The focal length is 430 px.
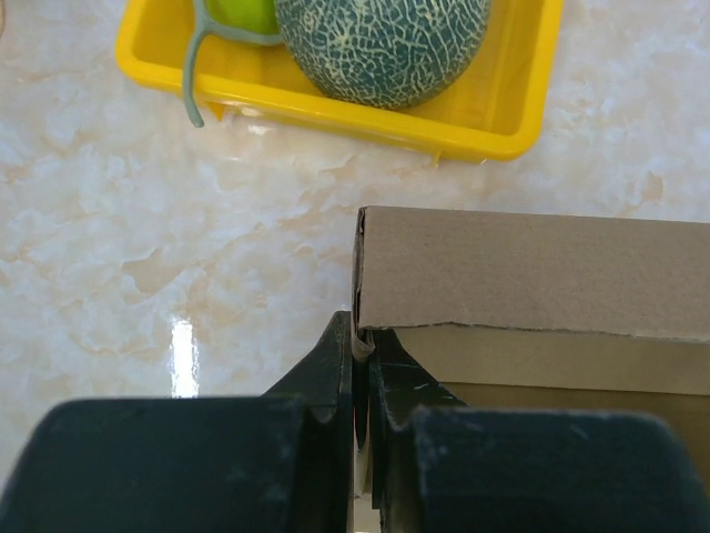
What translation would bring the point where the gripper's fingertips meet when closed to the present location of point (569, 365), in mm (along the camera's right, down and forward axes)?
(86, 22, 30)

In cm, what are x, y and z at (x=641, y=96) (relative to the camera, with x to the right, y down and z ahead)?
(19.9, -12.1, 30.3)

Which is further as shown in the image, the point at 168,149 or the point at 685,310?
the point at 168,149

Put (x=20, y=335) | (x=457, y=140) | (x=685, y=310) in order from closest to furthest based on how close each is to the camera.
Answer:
1. (x=685, y=310)
2. (x=457, y=140)
3. (x=20, y=335)

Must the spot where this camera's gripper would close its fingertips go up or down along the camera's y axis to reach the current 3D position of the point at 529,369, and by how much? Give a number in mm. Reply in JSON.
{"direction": "down", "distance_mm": 23}

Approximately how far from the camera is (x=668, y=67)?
12.01 inches

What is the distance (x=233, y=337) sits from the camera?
29.1 centimetres

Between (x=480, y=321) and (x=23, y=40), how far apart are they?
1.292 ft

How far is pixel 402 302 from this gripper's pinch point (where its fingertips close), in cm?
4.9

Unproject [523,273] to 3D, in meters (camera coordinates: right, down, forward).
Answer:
(0.041, 0.002, 0.108)

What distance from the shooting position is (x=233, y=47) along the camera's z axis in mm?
305

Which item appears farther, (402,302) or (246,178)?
(246,178)

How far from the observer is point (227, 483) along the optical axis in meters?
0.031

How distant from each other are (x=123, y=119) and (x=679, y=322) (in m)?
0.343

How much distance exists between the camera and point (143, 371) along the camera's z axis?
0.290m

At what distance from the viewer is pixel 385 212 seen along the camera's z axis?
0.422 ft

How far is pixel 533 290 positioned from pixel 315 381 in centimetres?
5.6

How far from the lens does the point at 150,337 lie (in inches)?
11.50

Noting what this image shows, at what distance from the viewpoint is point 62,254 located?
29.9 centimetres

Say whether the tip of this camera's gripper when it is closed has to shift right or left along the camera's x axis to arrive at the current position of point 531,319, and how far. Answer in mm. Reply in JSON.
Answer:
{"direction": "right", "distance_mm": 38}

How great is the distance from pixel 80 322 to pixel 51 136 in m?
0.136

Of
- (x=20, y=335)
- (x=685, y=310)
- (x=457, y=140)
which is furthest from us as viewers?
(x=20, y=335)

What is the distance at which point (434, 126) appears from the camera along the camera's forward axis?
239 mm

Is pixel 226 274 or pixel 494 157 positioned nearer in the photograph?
pixel 494 157

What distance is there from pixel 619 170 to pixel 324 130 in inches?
8.14

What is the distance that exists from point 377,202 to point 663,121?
0.687 feet

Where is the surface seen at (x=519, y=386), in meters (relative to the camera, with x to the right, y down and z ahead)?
(0.069, 0.052, 0.186)
